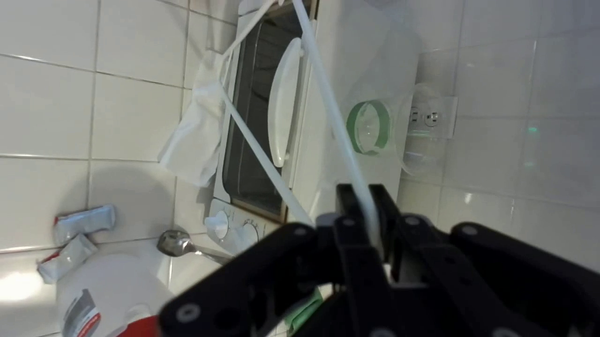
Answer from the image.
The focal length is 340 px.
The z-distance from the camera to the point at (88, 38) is 42.1 cm.
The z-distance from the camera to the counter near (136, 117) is 46.7 cm.
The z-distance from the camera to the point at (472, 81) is 54.3 cm.
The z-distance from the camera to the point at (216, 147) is 53.0 cm.
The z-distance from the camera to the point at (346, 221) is 12.7 cm.
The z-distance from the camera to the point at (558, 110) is 46.1 cm.
